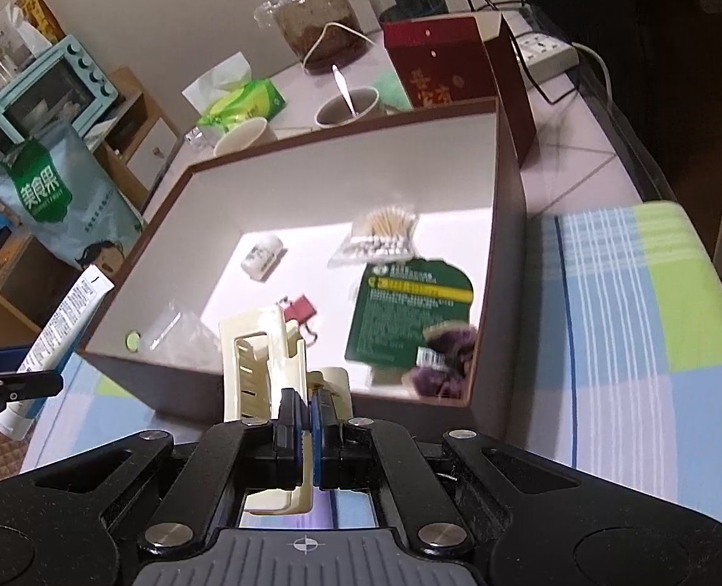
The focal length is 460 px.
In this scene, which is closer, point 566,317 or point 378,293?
point 566,317

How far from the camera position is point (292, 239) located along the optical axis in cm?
51.2

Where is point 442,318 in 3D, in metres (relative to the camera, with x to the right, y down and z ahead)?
(0.063, 0.020, 0.354)

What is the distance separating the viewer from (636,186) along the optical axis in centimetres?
37.1

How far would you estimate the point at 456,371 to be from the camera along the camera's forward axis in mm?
307

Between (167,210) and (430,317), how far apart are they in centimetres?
29.2

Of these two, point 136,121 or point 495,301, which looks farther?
point 136,121

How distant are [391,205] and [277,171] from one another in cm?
12.1

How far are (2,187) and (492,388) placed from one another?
58.5 centimetres

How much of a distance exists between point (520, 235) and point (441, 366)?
12.8 centimetres

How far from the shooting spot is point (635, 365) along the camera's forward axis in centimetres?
28.1

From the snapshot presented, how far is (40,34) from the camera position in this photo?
1006 millimetres

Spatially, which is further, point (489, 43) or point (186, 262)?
point (186, 262)

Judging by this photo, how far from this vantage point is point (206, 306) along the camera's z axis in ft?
1.643

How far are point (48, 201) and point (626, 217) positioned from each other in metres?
0.607

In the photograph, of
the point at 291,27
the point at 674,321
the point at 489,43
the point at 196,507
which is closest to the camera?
the point at 196,507

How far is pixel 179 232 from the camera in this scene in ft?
1.529

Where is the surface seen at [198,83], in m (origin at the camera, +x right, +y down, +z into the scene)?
(-0.263, -0.351, 0.687)

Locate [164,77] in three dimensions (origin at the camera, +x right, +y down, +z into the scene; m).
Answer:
(-0.603, -0.684, 1.259)

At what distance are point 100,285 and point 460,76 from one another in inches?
13.78

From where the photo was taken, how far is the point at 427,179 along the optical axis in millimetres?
416

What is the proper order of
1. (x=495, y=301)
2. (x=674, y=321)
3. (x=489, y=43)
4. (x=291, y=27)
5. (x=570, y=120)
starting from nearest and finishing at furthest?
1. (x=495, y=301)
2. (x=674, y=321)
3. (x=489, y=43)
4. (x=570, y=120)
5. (x=291, y=27)

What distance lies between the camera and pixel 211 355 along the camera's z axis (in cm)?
39.8
